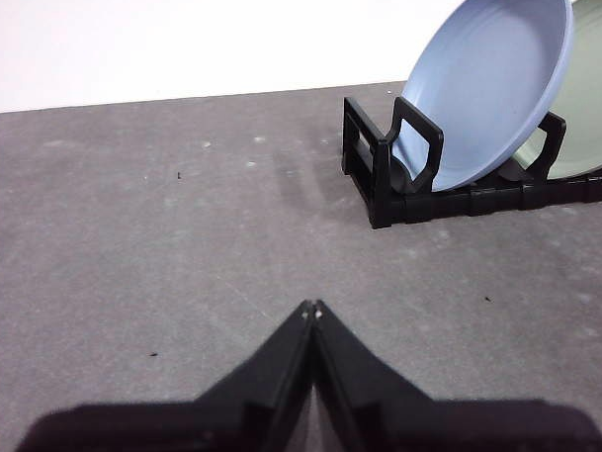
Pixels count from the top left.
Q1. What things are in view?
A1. Blue plate, pale green plate, black rack, grey tabletop, dark gripper

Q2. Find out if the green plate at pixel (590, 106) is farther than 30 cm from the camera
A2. yes

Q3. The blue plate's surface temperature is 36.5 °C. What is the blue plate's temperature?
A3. The blue plate's surface temperature is 36.5 °C.

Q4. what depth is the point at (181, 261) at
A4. about 34.8 cm

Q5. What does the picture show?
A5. A black rack holding a light blue plate and a pale green plate stands on a grey surface, with a dark gripper at the bottom edge.

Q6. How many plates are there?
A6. There are two plates.

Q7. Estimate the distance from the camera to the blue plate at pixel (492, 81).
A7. about 38.8 cm

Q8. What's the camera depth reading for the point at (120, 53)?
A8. about 65.5 cm

